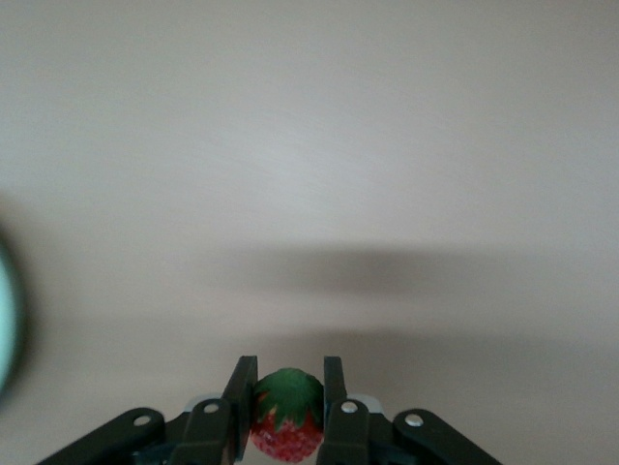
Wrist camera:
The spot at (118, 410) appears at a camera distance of 26.9 centimetres.
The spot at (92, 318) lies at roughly 26.5 centimetres from the camera.
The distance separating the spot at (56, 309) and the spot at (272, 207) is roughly 17.3 centimetres.
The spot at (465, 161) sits 24.0 centimetres from the camera.
